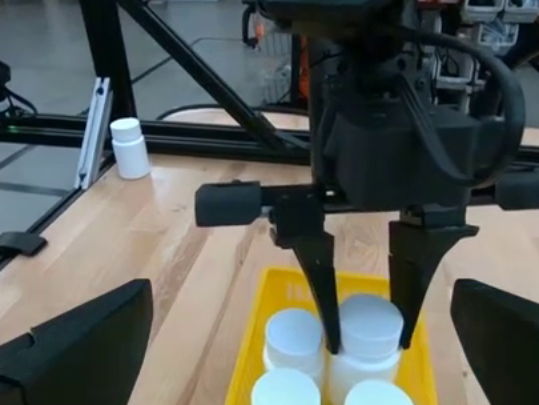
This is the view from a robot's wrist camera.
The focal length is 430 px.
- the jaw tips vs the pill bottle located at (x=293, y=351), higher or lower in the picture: Higher.
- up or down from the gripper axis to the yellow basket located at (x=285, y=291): Down.
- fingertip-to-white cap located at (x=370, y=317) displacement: 51 mm right, 76 mm down and 107 mm forward.
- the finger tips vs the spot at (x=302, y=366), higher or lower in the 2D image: Higher.
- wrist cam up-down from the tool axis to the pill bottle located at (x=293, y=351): 98 mm down.
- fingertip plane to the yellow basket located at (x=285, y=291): 188 mm.
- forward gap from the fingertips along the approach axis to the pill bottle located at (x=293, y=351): 106 mm.
